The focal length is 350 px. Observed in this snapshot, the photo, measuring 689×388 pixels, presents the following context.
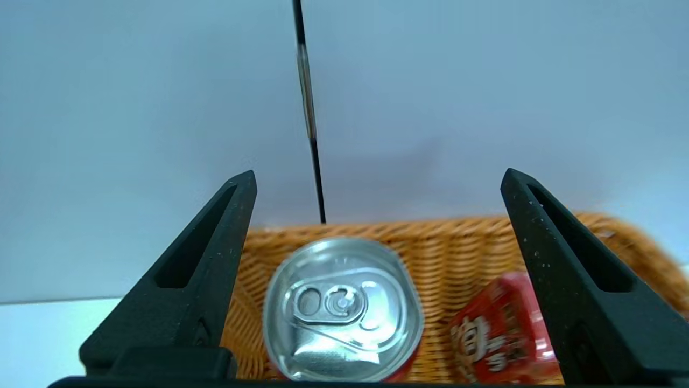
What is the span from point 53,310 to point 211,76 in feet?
0.980

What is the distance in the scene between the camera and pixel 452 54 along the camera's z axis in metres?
0.153

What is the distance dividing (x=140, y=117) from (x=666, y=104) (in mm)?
267

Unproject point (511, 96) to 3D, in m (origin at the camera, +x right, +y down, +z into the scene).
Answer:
(0.080, -0.050, 0.171)

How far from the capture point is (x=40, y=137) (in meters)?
0.173

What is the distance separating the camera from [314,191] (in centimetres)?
21.1

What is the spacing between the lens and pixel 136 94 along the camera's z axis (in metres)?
0.158

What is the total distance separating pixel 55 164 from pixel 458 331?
0.846 ft

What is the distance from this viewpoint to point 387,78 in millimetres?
159

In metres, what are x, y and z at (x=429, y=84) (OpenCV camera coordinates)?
(0.038, -0.053, 0.162)

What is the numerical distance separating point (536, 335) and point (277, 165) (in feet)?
0.509

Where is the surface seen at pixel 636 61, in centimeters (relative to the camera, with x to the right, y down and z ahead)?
(13.6, -6.4, 16.3)

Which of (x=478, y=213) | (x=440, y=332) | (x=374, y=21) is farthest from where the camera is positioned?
(x=440, y=332)

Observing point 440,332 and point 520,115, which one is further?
point 440,332

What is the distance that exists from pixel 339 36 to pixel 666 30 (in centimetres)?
14.5

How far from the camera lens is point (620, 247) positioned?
223 mm

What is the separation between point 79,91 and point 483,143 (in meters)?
0.199

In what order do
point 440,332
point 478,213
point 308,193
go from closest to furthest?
point 308,193 < point 478,213 < point 440,332

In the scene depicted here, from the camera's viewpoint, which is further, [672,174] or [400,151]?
[672,174]

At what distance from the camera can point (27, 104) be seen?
0.159 m

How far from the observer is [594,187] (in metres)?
0.227

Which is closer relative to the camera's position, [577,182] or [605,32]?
[605,32]

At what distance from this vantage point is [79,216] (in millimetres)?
220
